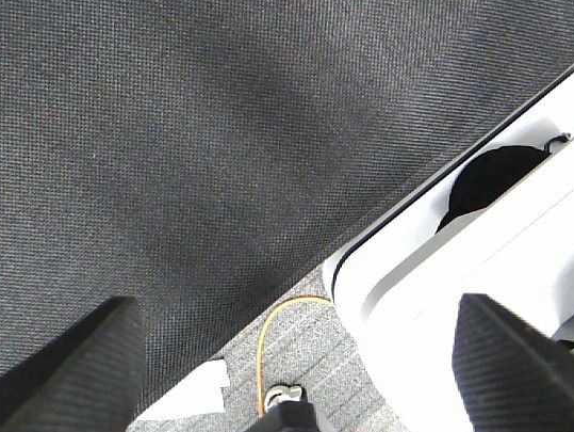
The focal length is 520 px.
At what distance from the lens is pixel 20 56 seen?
0.242 metres

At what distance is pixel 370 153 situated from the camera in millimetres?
255

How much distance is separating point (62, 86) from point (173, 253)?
0.304ft

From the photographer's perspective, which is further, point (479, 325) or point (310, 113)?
point (310, 113)

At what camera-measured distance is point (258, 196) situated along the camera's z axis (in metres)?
0.255

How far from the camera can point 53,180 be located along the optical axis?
0.820 feet

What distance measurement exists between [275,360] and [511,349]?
3.609ft

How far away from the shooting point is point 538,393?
3.38 inches

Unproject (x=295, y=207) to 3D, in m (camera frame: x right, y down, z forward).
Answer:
(0.004, -0.004, 0.257)

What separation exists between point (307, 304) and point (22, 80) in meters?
0.950

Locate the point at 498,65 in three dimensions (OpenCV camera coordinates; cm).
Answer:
(10.3, -7.3, 25.3)

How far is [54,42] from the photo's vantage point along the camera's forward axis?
0.242 meters

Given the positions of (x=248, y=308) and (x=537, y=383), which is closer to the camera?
(x=537, y=383)

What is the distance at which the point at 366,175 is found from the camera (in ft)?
0.842

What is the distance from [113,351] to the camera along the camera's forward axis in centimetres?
10.3

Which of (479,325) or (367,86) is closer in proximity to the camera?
(479,325)

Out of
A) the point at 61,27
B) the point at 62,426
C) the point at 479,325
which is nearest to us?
the point at 62,426

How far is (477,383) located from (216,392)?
111.3 cm

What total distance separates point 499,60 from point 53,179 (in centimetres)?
22.1

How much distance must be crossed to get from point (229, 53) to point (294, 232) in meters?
0.091

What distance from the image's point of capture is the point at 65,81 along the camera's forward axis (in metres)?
0.245

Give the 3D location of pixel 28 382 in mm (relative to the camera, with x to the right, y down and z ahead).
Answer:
(-39, 25, 83)

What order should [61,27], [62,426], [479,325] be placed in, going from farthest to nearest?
[61,27], [479,325], [62,426]
